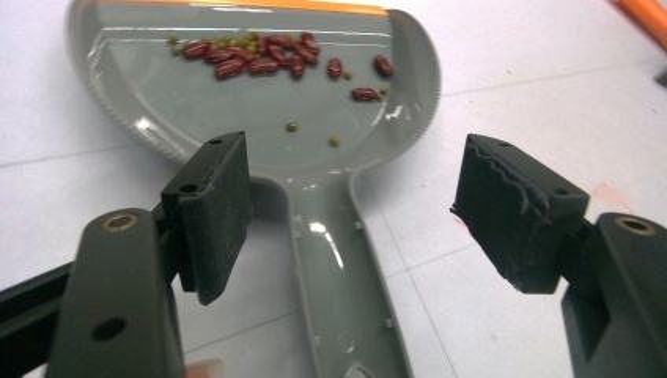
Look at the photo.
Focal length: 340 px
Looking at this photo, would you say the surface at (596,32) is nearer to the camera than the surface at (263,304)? No.
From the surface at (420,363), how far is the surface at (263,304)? 68 mm.
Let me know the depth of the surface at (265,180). 160 mm.
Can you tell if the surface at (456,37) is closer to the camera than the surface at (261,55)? No.
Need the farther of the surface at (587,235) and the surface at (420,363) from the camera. The surface at (420,363).
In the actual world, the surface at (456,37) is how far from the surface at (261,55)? 146 mm.
